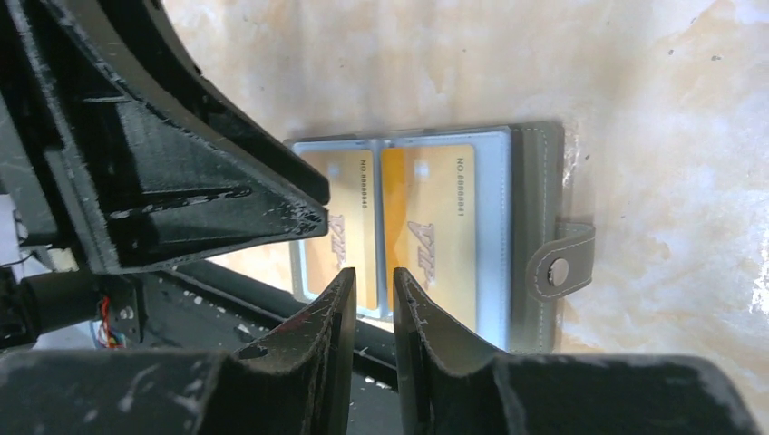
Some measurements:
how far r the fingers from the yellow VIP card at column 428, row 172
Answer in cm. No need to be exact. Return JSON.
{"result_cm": 6}
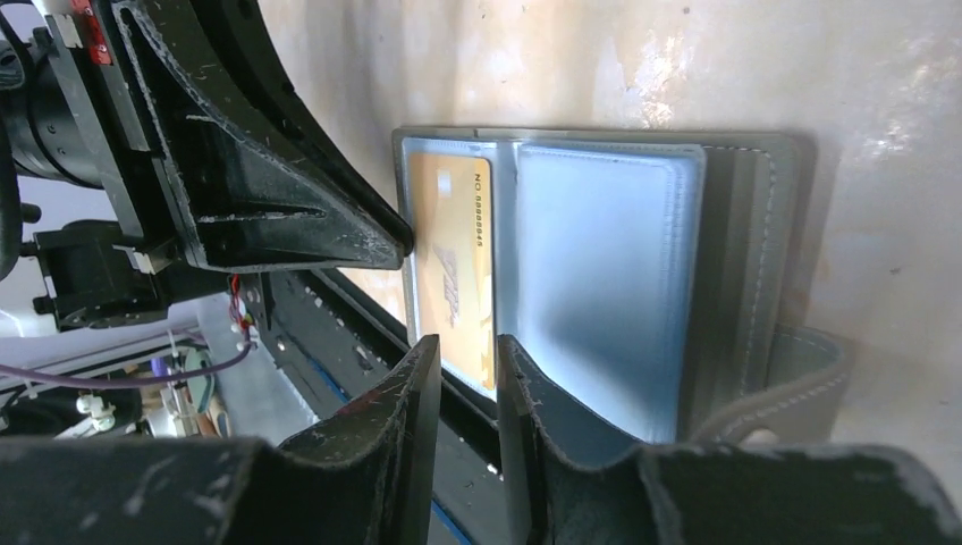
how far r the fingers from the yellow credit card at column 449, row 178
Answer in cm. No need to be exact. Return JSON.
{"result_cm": 6}
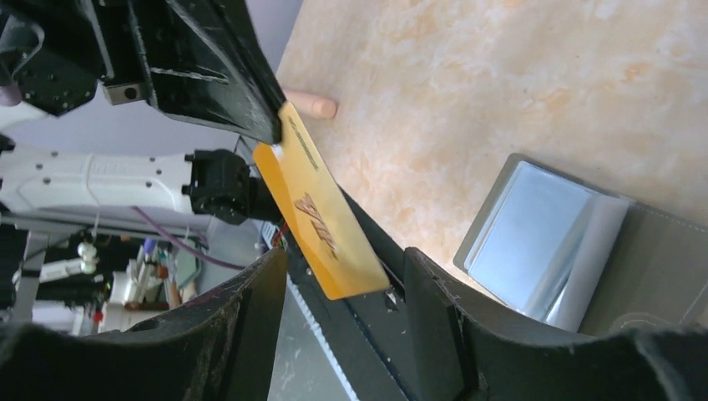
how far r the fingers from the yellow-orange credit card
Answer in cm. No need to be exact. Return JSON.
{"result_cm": 3}
